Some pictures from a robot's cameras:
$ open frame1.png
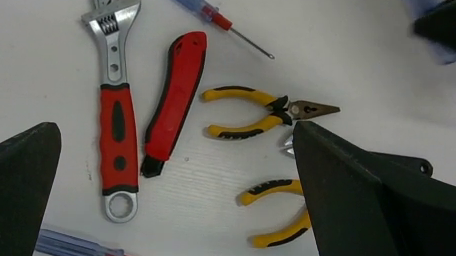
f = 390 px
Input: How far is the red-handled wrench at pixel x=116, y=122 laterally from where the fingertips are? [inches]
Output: 2.6 inches left
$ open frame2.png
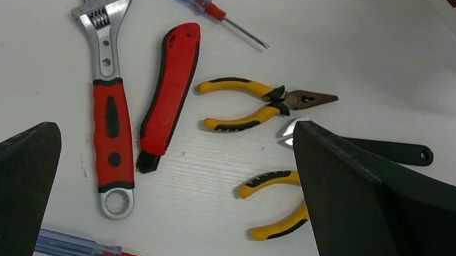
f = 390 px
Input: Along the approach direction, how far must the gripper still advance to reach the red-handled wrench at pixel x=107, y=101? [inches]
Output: about 5.6 inches
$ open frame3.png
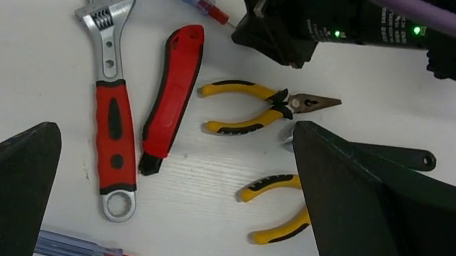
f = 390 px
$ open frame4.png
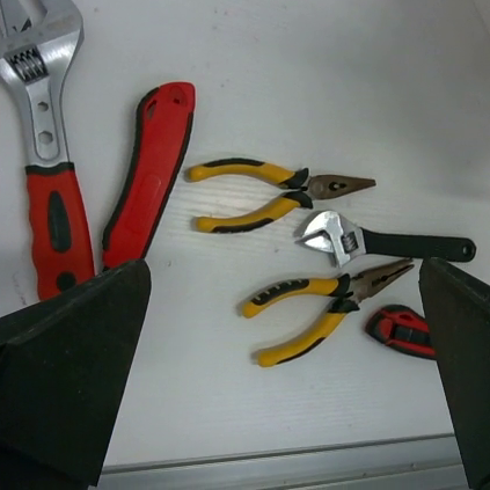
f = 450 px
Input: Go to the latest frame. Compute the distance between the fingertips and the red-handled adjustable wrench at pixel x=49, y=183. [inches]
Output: about 8.6 inches
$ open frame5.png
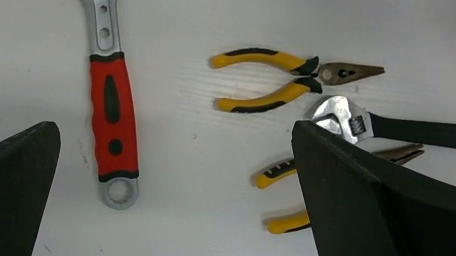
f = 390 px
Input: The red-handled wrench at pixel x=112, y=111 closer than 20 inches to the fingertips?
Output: yes
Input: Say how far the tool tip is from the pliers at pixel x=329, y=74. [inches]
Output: about 9.6 inches
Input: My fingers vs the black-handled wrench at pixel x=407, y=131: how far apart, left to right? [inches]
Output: 8.3 inches right
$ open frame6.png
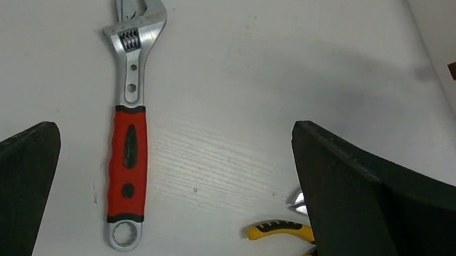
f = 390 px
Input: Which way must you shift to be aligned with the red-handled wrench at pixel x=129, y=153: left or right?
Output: left
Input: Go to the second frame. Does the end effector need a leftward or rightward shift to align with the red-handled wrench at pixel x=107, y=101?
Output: left
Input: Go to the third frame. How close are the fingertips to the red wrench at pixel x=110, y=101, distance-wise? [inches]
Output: about 9.2 inches
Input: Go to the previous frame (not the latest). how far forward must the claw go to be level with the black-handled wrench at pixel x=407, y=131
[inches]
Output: about 4.5 inches
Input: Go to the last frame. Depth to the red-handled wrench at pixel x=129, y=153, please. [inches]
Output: about 14.2 inches
